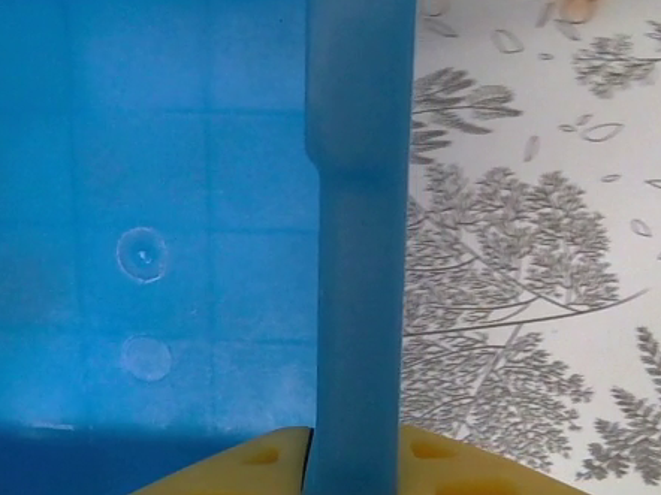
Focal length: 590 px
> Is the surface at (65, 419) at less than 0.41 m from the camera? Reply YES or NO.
YES.
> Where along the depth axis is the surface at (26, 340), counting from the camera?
0.186 m.
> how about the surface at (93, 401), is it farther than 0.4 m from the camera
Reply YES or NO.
NO.
